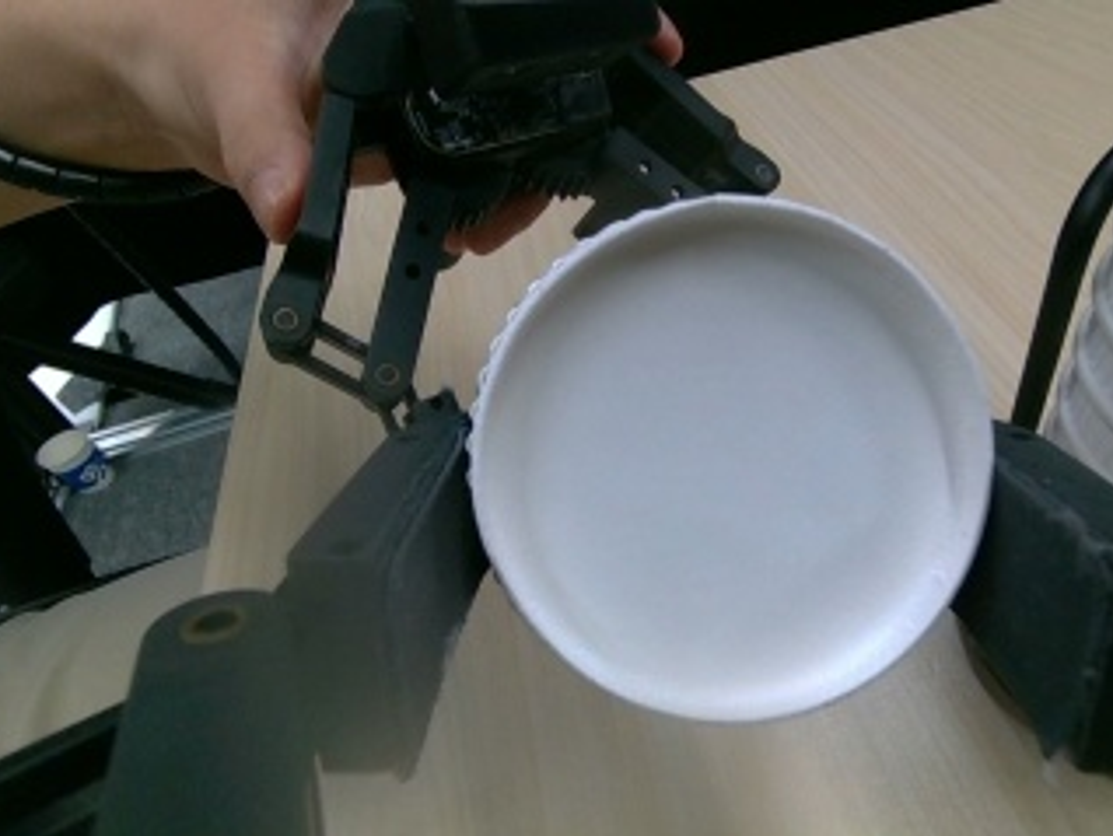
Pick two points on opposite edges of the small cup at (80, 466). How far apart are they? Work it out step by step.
Real size ≈ 11.7 cm
Edges: (51, 438), (101, 487)
Size in the image = √((101 - 51)² + (487 - 438)²) = 70 px
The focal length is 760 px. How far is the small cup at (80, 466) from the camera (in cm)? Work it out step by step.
Distance from the camera = focal length × real size / size in the image = 760 × 11.7 / 70 = 127.0 cm
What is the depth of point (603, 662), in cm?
8.1
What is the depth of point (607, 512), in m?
0.085
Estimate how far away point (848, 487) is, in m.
0.086
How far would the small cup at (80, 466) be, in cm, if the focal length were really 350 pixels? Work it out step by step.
Distance from the camera = focal length × real size / size in the image = 350 × 11.7 / 70 = 58.5 cm
